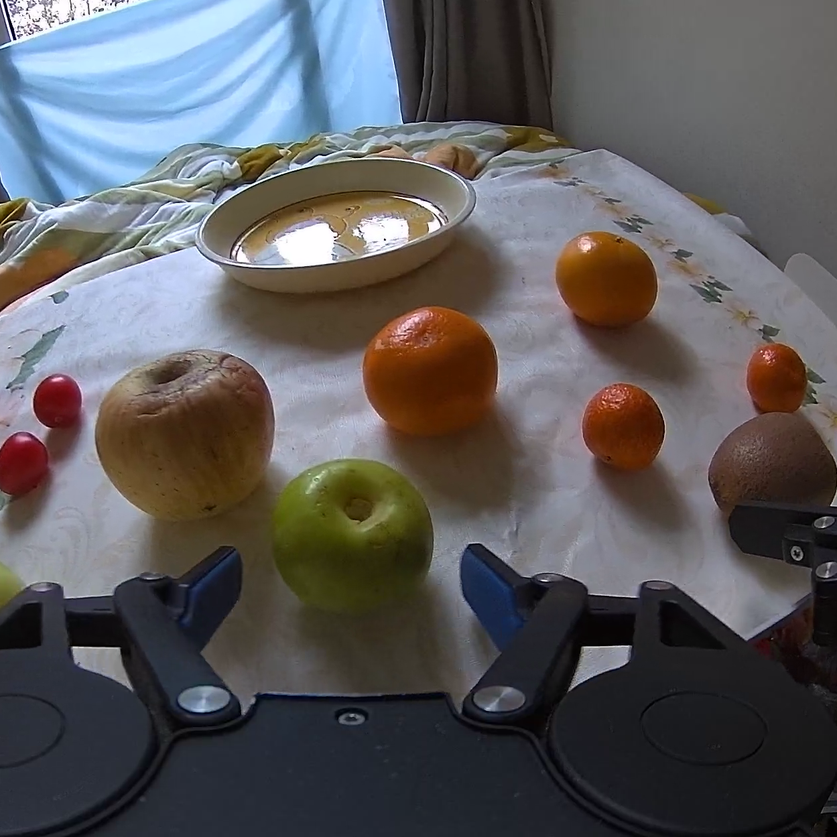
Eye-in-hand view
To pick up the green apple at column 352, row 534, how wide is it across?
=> about 4.6 centimeters
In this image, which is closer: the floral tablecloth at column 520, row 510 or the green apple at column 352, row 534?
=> the green apple
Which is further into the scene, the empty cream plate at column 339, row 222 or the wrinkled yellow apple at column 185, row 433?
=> the empty cream plate
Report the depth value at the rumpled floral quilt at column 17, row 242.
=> about 76.6 centimeters
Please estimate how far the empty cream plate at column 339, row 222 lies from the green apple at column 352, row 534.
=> about 28.9 centimeters
